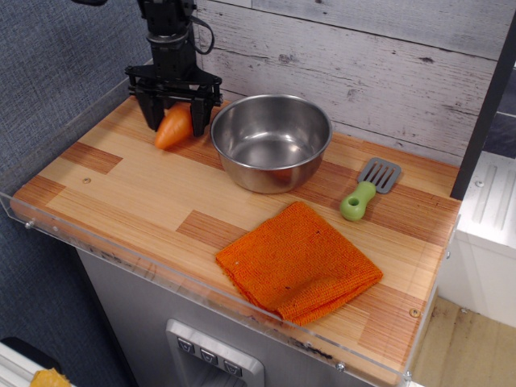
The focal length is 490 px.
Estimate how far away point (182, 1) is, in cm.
43.5
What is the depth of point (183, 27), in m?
0.470
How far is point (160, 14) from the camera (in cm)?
44.3
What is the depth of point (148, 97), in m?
0.508
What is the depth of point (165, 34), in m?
0.456
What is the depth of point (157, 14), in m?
0.443
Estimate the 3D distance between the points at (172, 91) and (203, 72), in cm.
3.8
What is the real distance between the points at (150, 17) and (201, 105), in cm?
9.6
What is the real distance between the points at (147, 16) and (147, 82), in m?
0.079
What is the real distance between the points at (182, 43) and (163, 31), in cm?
2.4
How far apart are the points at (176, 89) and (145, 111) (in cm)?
4.1
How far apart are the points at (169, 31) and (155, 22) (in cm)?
1.5
